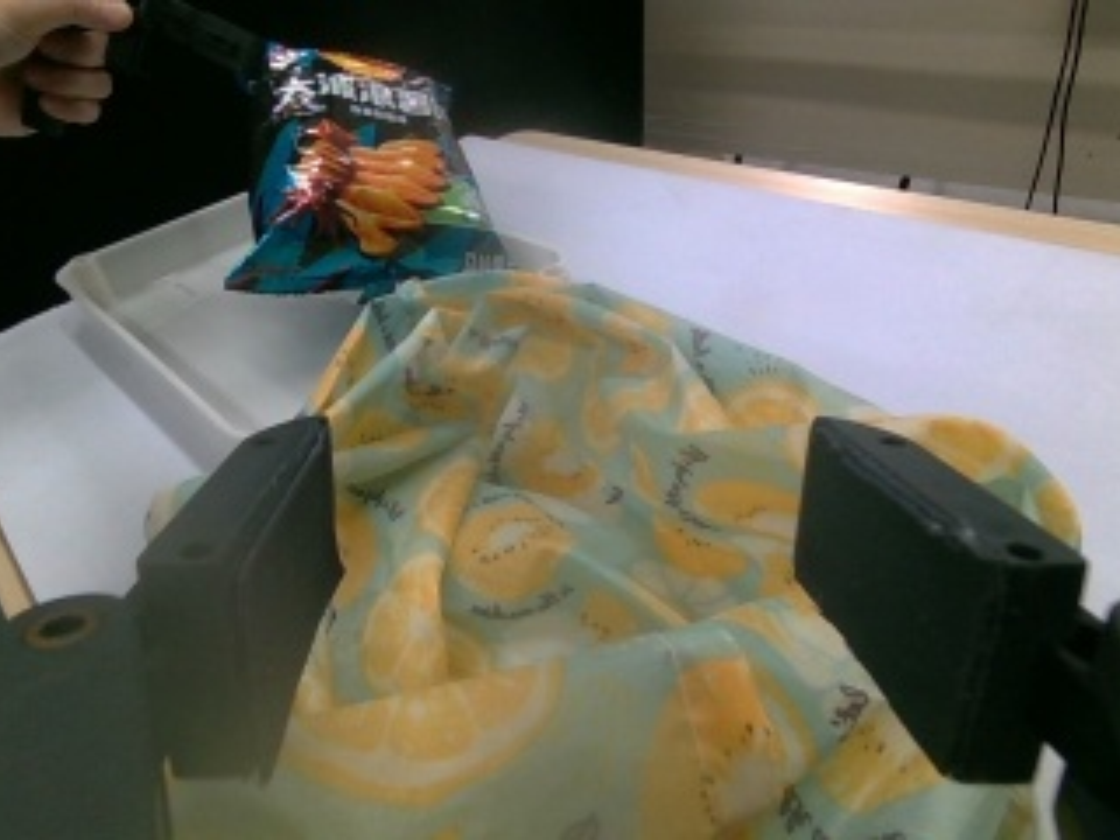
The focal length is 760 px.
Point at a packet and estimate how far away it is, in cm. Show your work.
Position in the image: (362, 197)
Edge pixels: (263, 167), (478, 198)
Size in the image = sqrt((478 - 263)^2 + (198 - 167)^2) = 217 px
Real size ≈ 12.0 cm
Distance from the camera = focal length * real size / size in the image = 760 * 12.0 / 217 = 42.0 cm
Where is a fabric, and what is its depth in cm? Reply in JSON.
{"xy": [617, 460], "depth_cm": 23.5}
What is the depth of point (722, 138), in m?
1.51
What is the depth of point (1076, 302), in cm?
37.2
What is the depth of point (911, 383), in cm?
34.4
